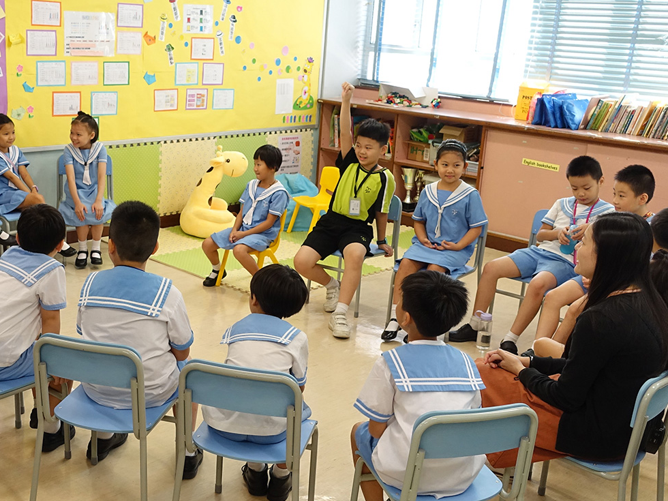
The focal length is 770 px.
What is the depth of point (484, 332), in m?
4.008
